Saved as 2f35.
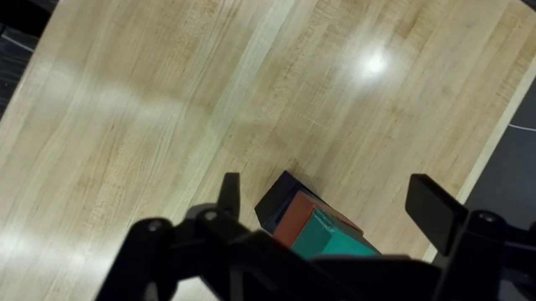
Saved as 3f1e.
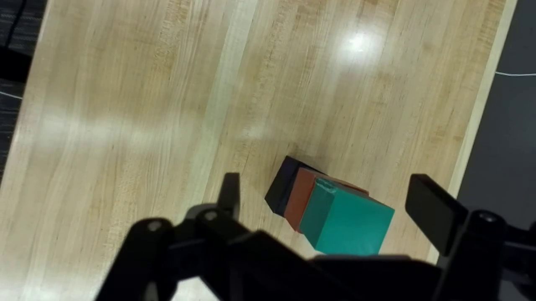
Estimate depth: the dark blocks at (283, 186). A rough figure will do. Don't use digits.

thirty-five centimetres

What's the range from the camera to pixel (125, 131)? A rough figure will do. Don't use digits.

thirty-eight centimetres

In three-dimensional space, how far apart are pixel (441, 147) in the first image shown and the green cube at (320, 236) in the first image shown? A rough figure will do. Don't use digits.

thirty-two centimetres

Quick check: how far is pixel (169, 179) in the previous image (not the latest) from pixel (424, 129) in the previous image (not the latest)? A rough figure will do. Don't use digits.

thirty-five centimetres

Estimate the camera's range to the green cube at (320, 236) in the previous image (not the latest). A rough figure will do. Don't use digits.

twenty-one centimetres

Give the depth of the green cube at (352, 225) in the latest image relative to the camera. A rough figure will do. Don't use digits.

twenty-one centimetres

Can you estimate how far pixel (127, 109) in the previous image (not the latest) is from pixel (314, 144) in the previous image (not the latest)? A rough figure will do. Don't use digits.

twenty-four centimetres

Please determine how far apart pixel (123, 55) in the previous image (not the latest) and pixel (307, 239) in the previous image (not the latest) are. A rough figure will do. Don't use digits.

thirty centimetres

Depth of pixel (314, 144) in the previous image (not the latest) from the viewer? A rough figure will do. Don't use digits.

forty-one centimetres

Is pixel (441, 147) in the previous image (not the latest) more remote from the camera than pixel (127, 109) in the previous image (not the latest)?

yes

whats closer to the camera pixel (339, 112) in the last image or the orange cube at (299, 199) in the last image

the orange cube at (299, 199) in the last image

